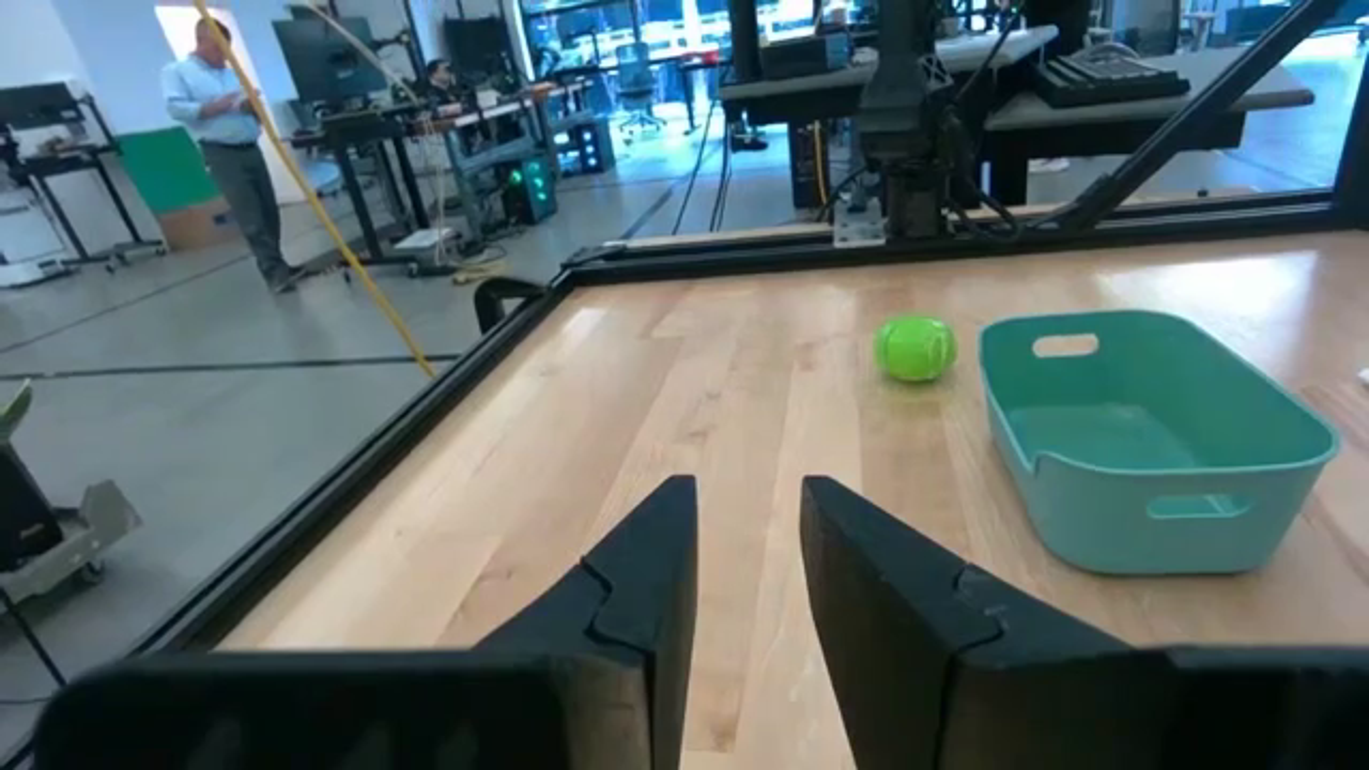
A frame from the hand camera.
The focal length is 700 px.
Let's figure out how wide the green ball is. Use mm.
~50 millimeters
Say the depth of the teal tub. Use mm.
~343 millimeters
Please tell me the depth of the green ball as seen from the camera. Use mm.
~437 millimeters
distance from the green ball near column 914, row 341 to the teal tub near column 1166, row 452 (mm)?
~148 millimeters
